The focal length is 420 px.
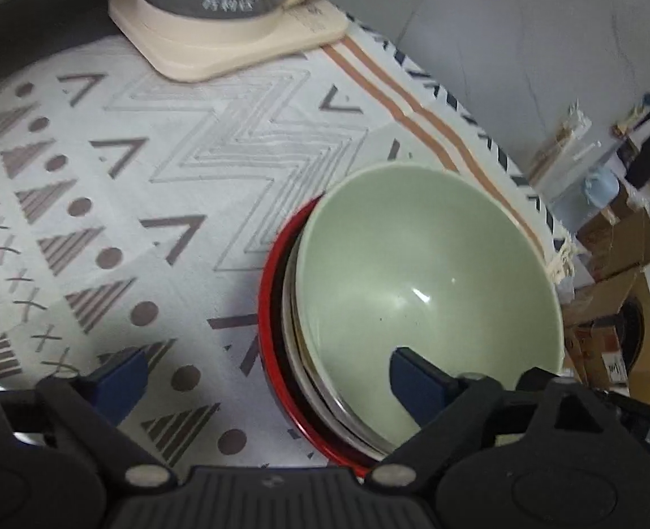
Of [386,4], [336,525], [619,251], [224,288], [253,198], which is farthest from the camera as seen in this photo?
[619,251]

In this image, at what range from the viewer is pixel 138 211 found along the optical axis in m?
0.263

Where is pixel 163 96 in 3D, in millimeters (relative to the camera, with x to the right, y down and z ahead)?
(-132, -140, 310)

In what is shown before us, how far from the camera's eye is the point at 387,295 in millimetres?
252

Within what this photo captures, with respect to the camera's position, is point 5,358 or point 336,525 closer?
point 336,525

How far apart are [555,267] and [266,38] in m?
0.373

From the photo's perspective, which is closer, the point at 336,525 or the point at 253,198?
the point at 336,525

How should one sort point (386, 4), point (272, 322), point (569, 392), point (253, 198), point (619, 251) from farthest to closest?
point (619, 251) → point (386, 4) → point (253, 198) → point (272, 322) → point (569, 392)

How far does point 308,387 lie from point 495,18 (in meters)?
0.977

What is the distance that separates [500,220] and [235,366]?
17.8 cm

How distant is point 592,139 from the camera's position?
25.41 inches

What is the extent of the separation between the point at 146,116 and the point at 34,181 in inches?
4.08

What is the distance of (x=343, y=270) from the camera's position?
0.232 m

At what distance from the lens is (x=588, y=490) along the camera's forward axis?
5.3cm

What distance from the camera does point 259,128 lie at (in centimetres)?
32.6

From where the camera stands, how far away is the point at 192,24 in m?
0.296

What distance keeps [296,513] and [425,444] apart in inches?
1.21

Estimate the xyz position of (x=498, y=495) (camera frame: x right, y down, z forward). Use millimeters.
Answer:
(28, 36, 55)

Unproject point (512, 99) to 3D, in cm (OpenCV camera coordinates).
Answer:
(46.8, -39.1, 89.5)

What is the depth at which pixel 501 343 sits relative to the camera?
22.7 centimetres

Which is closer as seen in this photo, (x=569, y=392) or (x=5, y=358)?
(x=569, y=392)

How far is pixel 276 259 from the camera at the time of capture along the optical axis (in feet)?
0.634

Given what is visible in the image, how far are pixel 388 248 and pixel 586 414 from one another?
0.557ft
